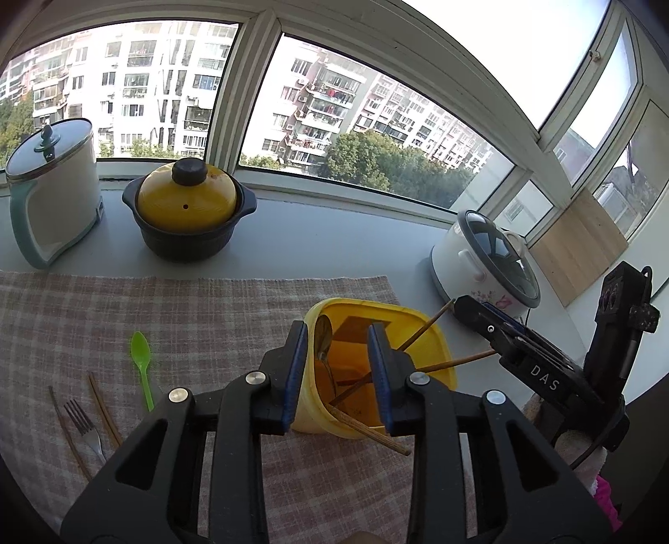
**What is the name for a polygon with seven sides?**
A heptagon

**Which one is deeper in the image, the metal spoon at [324, 341] or the yellow-lidded black pot at [188, 209]?**
the yellow-lidded black pot

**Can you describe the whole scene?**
A black gripper reaches toward a yellow container holding chopsticks and a spoon, with more utensils lying on a checked cloth to the left. Pots and a pitcher-like container stand along the surface by the windows. Outside are pale apartment buildings and green trees.

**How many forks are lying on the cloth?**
There is one fork on the cloth.

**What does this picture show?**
A black two-fingered gripper is held over a checked cloth with utensils and a yellow container, beside windows with cookware on the ledge.

